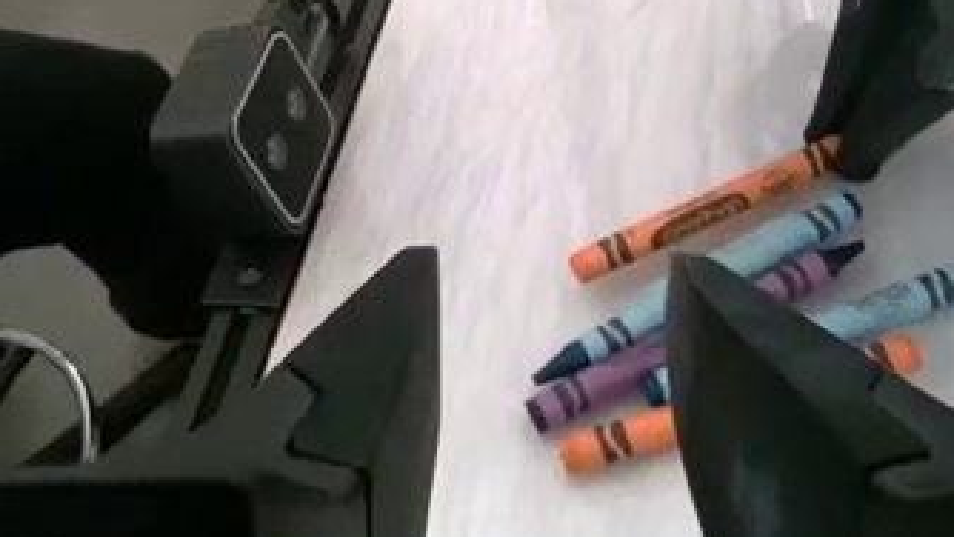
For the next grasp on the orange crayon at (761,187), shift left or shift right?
Right
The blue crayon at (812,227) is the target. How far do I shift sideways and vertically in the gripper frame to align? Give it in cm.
Right 7.7 centimeters and down 4.7 centimeters
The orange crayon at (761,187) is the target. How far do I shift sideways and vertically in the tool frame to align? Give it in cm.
Right 6.8 centimeters and down 4.2 centimeters
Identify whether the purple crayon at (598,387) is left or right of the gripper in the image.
Right
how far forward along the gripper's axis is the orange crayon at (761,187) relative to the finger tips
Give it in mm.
126 millimeters
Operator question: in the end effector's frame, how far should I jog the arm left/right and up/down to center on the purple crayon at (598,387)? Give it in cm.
Right 2.2 centimeters and down 7.7 centimeters
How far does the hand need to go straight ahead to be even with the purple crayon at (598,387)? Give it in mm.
88 millimeters
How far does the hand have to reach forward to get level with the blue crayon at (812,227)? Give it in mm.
112 millimeters
